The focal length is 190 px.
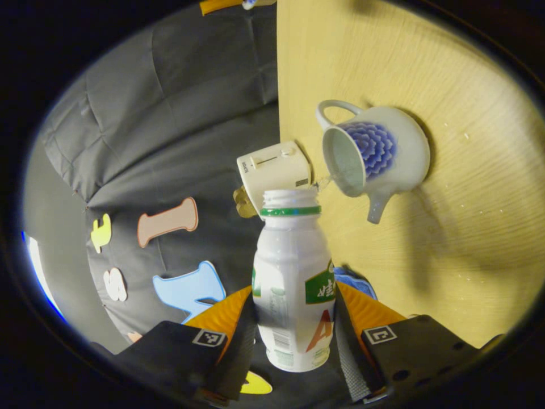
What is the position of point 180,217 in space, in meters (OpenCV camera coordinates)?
(-0.367, 0.057, 0.664)

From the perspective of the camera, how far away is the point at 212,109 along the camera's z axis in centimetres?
62.2

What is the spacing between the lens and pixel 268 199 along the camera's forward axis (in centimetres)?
10.4

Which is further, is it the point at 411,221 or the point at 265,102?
the point at 265,102

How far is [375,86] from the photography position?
137mm

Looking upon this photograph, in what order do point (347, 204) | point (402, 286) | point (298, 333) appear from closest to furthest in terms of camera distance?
point (298, 333) < point (402, 286) < point (347, 204)

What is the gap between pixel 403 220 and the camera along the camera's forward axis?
0.632 feet

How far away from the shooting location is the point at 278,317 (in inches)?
3.58

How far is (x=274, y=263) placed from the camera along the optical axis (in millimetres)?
93

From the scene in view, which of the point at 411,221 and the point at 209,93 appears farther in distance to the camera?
the point at 209,93

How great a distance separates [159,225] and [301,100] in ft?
2.355

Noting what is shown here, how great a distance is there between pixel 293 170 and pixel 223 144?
0.449 meters

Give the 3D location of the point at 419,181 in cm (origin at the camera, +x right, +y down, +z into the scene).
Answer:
(13.9, -2.6, 13.2)

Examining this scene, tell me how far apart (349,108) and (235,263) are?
0.567 metres

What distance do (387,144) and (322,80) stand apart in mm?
200

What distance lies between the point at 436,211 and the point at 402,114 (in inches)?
4.64

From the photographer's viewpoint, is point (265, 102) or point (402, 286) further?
point (265, 102)

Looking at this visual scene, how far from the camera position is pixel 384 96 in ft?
0.442

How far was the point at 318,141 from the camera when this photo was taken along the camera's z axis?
0.342 meters

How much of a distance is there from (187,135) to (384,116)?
0.783 meters

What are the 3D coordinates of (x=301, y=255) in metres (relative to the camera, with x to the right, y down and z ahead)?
(0.015, 0.030, 0.091)

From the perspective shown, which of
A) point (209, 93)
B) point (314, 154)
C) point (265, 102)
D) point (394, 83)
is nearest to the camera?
point (394, 83)

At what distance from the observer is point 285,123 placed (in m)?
0.506
